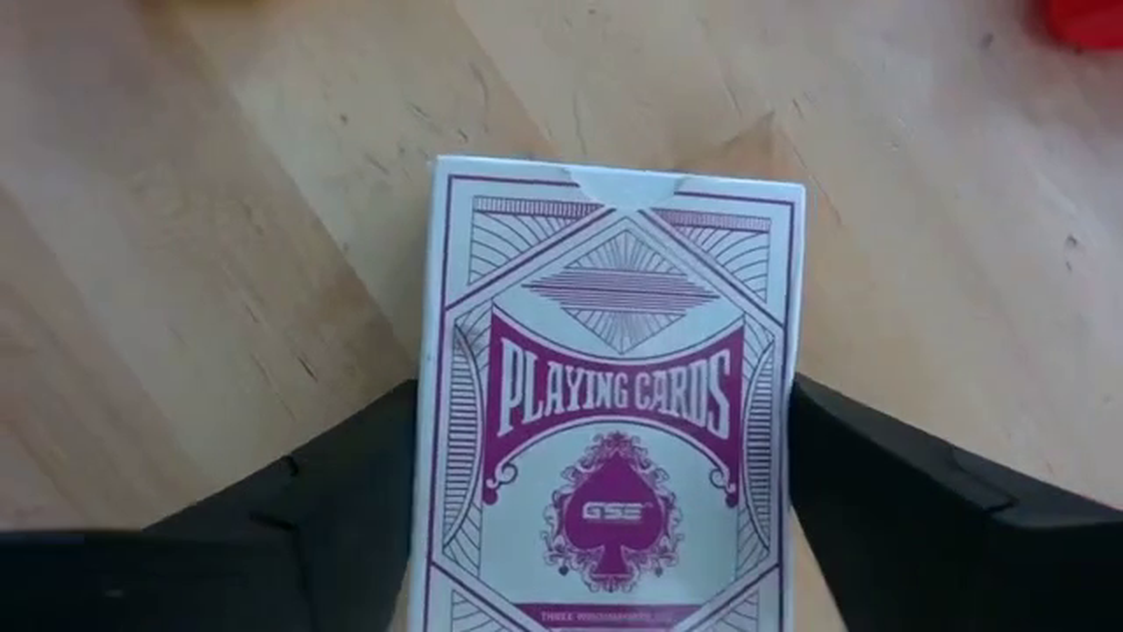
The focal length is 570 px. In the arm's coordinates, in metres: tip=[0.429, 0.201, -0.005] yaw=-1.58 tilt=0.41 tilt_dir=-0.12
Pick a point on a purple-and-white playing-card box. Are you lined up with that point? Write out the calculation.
Purple-and-white playing-card box: pixel (615, 278)
Going straight down, the gripper lands at: (613, 409)
Error right in the picture ≈ -0.003 m
Error up in the picture ≈ 0.022 m
Picture right, in the arm's axes = (cos(yaw), sin(yaw)) = (cos(-1.58), sin(-1.58)) = (-0.009, -1.000)
Picture up, in the arm's axes = (-sin(yaw), cos(yaw)) = (1.000, -0.009)
Move = error right · picture right + error up · picture up = -0.003 · (-0.009, -1.000) + 0.022 · (1.000, -0.009) = (0.022, 0.003) m
Goal = tip + move = (0.429, 0.201) + (0.022, 0.003) = (0.451, 0.204) m
Length of the move = √(0.022² + 0.003²) = 0.022 m
Lined up (within 0.02 m)? 0.022 ≥ 0.02, so no
